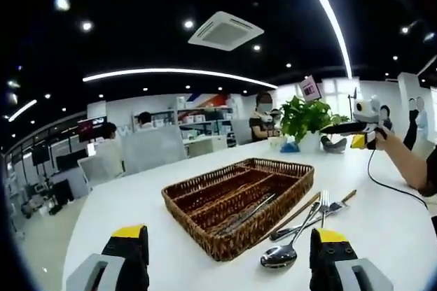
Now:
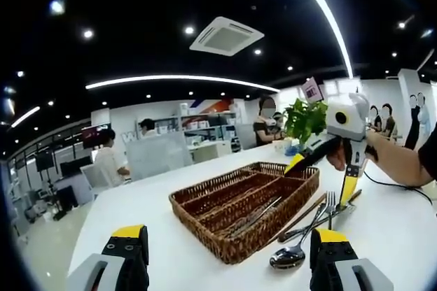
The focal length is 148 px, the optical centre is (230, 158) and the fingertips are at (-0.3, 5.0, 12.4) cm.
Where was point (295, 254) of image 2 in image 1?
[286, 254]
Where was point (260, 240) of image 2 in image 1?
[252, 238]
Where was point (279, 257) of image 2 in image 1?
[270, 256]
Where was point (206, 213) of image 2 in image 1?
[198, 208]
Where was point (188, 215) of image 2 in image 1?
[179, 211]
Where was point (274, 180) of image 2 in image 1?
[267, 176]
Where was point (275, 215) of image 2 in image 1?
[267, 212]
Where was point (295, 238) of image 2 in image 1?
[287, 237]
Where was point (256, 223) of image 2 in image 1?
[248, 221]
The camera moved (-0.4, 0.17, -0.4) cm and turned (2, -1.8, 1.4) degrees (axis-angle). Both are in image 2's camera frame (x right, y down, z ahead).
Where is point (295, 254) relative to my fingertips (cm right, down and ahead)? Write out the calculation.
Same point in image 1: (286, 254)
Lens distortion: too large to triangulate
Depth by eye ~ 14.8 cm
Right of the camera ~ 8.3 cm
Down from the camera ~ 12.5 cm
Offset = (right, down, depth) - fingertips = (8.3, 12.5, 14.8) - (-0.3, 5.0, 12.4) = (8.6, 7.5, 2.4) cm
Between the fingers? no
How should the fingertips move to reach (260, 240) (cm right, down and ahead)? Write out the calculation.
Same point in image 1: (252, 238)
Lens distortion: too large to triangulate
Depth by eye ~ 20.0 cm
Right of the camera ~ 4.7 cm
Down from the camera ~ 12.8 cm
Offset = (right, down, depth) - fingertips = (4.7, 12.8, 20.0) - (-0.3, 5.0, 12.4) = (5.0, 7.8, 7.6) cm
Between the fingers? no
